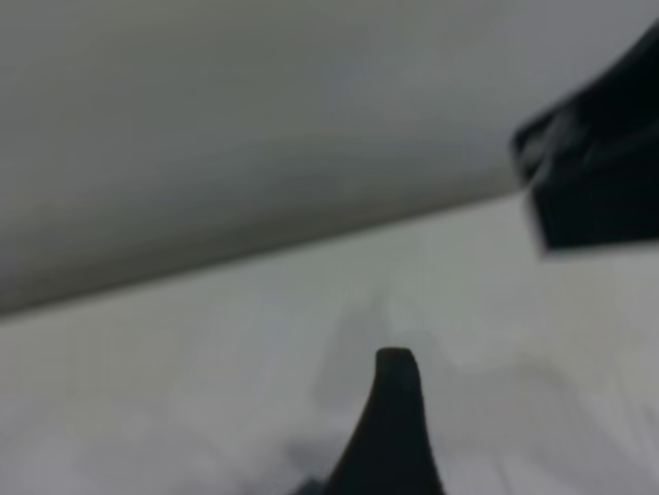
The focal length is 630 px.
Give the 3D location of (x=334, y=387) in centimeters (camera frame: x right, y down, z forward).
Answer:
(-0.2, 9.4, 44.9)

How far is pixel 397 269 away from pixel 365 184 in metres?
0.084

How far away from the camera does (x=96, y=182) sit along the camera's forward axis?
420 millimetres

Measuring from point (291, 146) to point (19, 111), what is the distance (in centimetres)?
18.8

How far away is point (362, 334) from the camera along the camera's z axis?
0.486m

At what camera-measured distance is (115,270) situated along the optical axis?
48.0 cm

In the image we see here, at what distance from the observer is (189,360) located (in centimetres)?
42.7

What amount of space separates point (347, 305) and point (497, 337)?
133 millimetres

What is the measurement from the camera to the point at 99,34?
1.092ft

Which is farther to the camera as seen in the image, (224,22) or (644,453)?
(644,453)

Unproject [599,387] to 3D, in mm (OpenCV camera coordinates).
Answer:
(219, 110, 530)

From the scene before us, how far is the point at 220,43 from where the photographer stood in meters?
0.371

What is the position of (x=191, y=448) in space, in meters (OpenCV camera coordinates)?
(-0.089, 0.119, 0.391)

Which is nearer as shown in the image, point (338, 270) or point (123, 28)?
point (123, 28)

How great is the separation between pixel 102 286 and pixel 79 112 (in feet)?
0.499

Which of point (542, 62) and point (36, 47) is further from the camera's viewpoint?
point (542, 62)

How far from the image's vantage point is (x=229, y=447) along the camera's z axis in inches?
15.70

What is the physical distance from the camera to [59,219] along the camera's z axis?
43.3 centimetres

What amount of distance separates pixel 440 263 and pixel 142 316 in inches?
10.29

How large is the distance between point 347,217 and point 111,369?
268 mm

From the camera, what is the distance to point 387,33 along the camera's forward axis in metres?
0.421
